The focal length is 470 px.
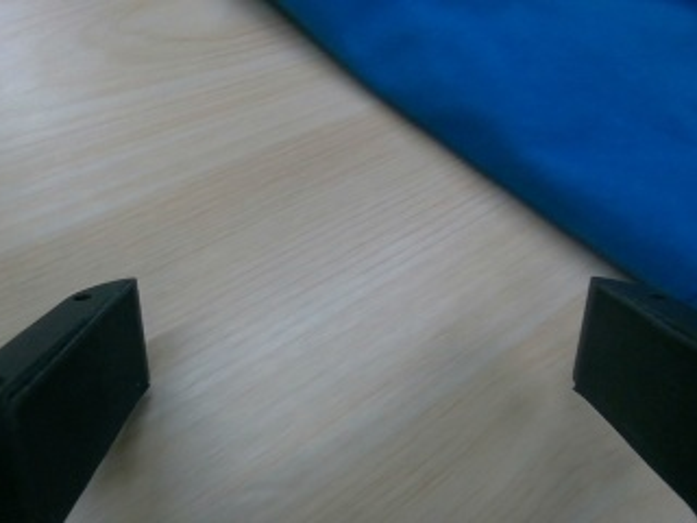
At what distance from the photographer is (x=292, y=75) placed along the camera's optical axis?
152mm

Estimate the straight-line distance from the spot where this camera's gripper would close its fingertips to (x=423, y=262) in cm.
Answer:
2.0

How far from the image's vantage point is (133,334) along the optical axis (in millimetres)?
79

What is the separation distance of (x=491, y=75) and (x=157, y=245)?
10.9 centimetres

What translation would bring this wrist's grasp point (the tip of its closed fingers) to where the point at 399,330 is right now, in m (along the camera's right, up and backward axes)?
(0.009, -0.009, 0.001)

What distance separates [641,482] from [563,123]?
3.78 inches

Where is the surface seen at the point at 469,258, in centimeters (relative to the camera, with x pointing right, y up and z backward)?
(3.2, 0.1, -12.7)

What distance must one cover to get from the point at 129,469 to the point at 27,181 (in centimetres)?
7.7

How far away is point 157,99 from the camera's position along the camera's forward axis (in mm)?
137

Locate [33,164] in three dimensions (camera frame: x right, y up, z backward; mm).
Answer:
(-82, 25, -119)

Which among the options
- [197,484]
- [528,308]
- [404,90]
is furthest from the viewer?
[404,90]

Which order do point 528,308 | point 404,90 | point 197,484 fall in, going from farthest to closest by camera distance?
point 404,90 → point 528,308 → point 197,484

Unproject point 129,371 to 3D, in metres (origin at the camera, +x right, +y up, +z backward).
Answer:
(-0.037, -0.019, -0.078)

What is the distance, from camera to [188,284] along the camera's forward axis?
0.109m

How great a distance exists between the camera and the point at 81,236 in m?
0.111

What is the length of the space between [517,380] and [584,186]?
2.24 inches

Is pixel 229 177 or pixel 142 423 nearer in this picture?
pixel 142 423

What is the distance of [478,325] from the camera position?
117 millimetres

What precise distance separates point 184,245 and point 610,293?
0.091 meters

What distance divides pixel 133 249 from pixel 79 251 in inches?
0.49

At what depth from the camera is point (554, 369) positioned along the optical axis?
4.51 inches

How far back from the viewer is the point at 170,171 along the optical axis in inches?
4.91

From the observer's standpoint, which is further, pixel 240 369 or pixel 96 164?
pixel 96 164

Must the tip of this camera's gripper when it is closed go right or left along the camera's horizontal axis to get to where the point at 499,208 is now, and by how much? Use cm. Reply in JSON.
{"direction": "right", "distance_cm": 4.0}

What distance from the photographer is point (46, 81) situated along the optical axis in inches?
5.25

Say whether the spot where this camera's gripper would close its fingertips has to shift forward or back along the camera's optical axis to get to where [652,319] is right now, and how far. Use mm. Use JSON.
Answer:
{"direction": "back", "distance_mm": 40}
